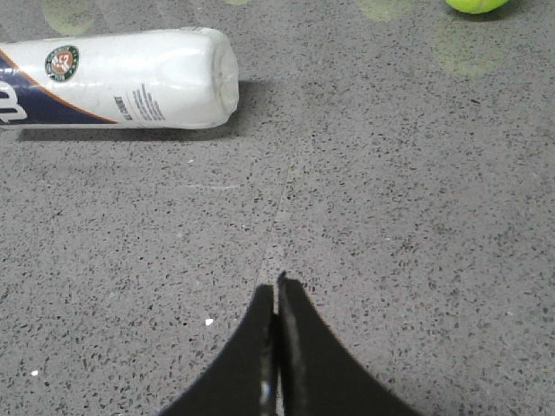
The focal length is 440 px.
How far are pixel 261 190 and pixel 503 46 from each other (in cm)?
22.6

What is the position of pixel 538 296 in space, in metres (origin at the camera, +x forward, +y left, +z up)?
(0.228, -0.131, -0.045)

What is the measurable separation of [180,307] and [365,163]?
0.153 m

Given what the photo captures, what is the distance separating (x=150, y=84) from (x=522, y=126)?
24.7 centimetres

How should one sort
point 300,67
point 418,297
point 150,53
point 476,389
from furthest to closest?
point 300,67 > point 150,53 > point 418,297 > point 476,389

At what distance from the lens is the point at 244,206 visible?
299mm

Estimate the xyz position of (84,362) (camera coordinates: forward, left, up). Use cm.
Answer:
(25.0, 10.8, -8.6)

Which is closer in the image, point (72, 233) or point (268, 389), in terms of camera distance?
point (268, 389)

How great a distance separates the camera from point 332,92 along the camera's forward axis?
355 millimetres

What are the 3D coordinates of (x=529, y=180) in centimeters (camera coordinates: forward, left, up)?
(27.1, -15.2, 1.7)

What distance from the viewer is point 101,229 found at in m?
0.309

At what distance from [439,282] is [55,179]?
0.958 feet

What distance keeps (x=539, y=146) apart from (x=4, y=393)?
1.148 ft

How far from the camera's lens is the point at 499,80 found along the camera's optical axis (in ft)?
1.077

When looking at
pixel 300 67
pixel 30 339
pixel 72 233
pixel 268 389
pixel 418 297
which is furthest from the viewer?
pixel 300 67

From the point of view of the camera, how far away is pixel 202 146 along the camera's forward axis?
0.343 meters

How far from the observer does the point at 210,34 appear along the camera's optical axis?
0.296 meters

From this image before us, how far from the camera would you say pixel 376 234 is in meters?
0.267

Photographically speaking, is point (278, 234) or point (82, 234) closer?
point (278, 234)

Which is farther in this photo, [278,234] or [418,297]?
[278,234]

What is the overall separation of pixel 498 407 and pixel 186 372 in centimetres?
15.0

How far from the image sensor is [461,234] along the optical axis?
257 millimetres

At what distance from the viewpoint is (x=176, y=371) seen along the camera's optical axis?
237 mm
